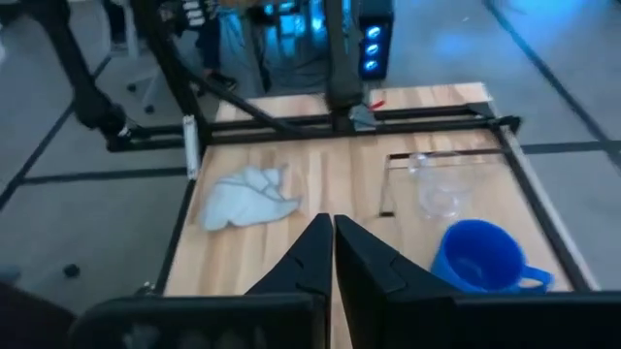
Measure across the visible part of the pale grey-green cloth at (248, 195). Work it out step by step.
Actual size ≈ 13.3 cm
Endpoints: (244, 167), (252, 224)
Size in the image = √((252 − 244)² + (224 − 167)²) = 58 px
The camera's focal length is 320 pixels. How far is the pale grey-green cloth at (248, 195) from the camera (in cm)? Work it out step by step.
Depth = focal length × actual size ÷ size in the image = 320 × 13.3 ÷ 58 = 73.4 cm
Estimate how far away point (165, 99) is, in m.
2.445
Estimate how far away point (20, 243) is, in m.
1.724
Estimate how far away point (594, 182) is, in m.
1.675
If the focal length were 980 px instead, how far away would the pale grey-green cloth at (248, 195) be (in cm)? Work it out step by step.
Depth = focal length × actual size ÷ size in the image = 980 × 13.3 ÷ 58 = 224.7 cm
